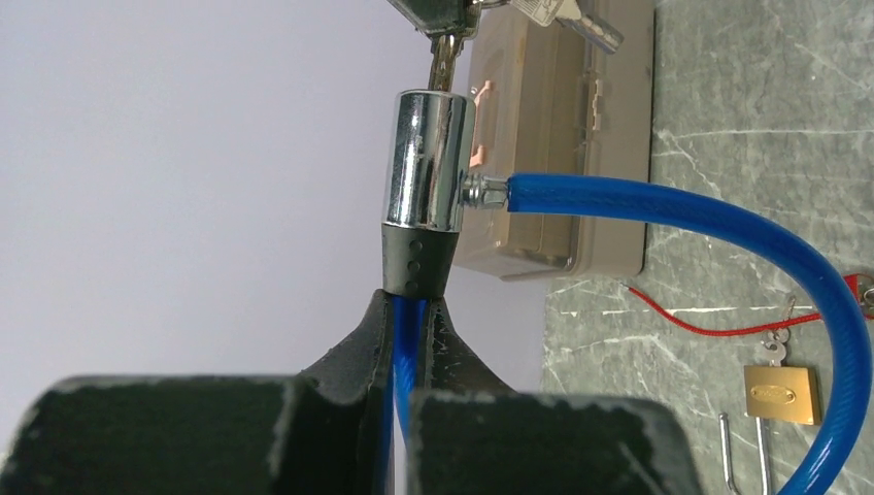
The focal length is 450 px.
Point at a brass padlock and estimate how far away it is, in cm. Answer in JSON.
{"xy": [781, 386], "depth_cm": 37.9}
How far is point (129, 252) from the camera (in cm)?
62.6
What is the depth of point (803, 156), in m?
0.405
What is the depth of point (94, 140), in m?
0.625
